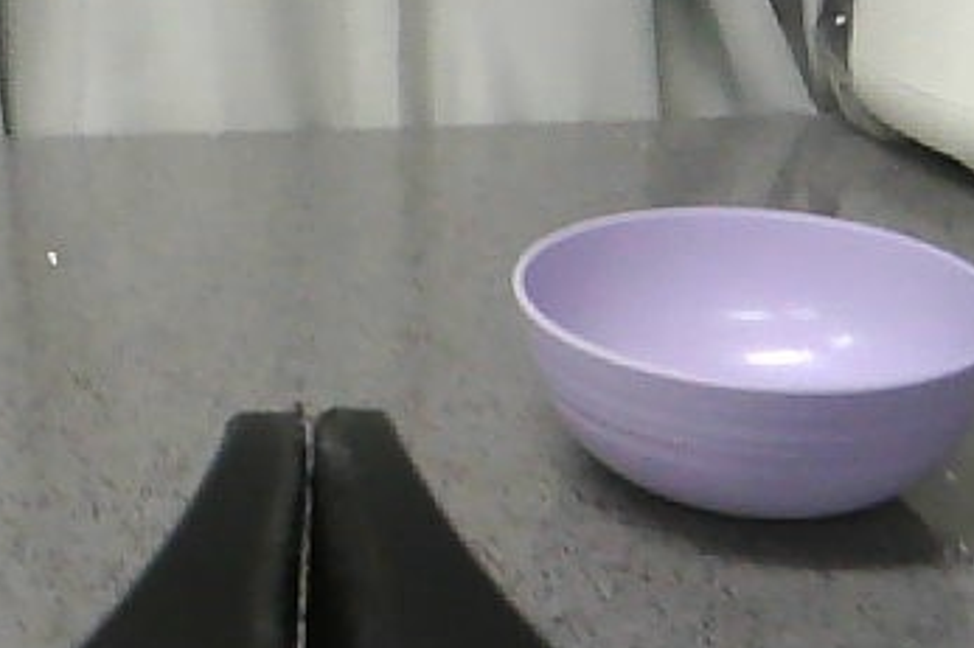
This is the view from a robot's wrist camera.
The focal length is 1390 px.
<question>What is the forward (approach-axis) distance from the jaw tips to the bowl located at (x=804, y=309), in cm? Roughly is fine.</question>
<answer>Approximately 30 centimetres.</answer>
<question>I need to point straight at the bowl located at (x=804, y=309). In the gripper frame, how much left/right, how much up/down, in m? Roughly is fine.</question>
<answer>Go 0.16 metres to the right and 0.14 metres down.</answer>
